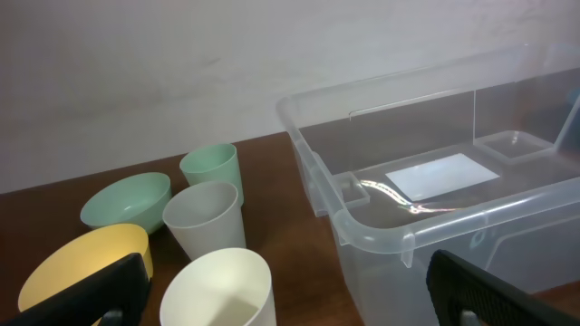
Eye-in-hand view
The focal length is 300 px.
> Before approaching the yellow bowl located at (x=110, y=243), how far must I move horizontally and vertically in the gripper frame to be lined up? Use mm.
left by 211 / down by 161
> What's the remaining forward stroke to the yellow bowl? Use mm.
193
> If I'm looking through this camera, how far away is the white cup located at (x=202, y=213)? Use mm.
332
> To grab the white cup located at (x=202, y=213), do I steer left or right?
left
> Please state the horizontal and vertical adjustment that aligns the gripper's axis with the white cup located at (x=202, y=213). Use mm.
left by 100 / down by 124
